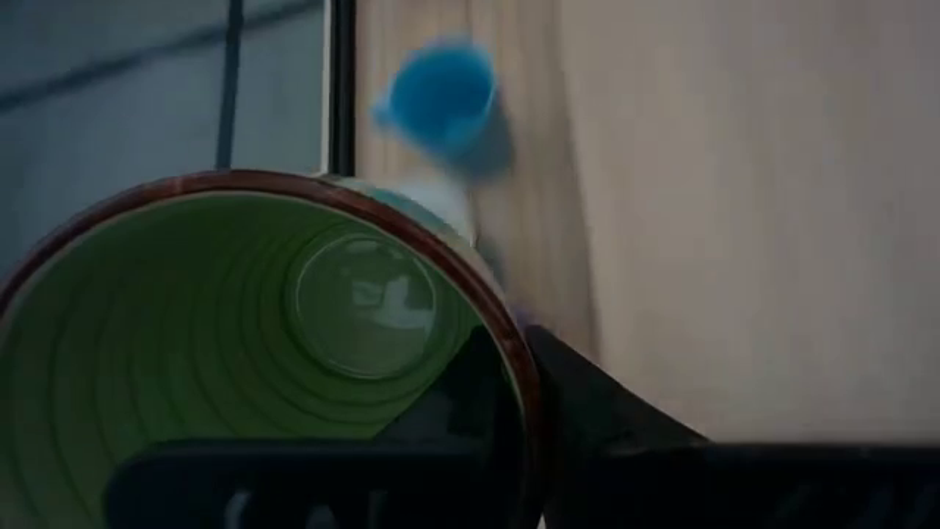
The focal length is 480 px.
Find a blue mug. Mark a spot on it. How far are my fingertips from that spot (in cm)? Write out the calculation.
Where the fingertips would meet: pixel (517, 352), depth ≈ 11.0 cm
Blue mug: pixel (438, 108), depth ≈ 40.6 cm
Forward = object depth − fingertip depth = 40.6 − 11.0 = 29.6 cm
Right of the fingertips ≈ -4.0 cm
Down from the fingertips ≈ -15.7 cm
Total distance = √(forward² + right² + down²) = √(29.6² + (-4.0)² + (-15.7)²) = 33.7 cm
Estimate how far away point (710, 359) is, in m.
0.213
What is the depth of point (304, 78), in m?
1.670
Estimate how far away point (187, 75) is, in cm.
186.7
